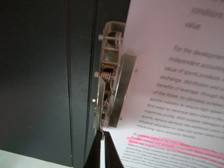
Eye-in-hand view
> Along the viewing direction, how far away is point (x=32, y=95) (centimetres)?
roughly 9.0 cm
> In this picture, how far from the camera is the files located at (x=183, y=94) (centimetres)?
roughly 8.3 cm
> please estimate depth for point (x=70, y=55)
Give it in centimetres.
roughly 7.1 cm
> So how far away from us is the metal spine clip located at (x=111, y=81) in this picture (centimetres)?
roughly 7.8 cm
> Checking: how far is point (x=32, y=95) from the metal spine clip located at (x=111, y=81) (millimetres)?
roughly 84 mm
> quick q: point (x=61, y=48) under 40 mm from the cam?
nope
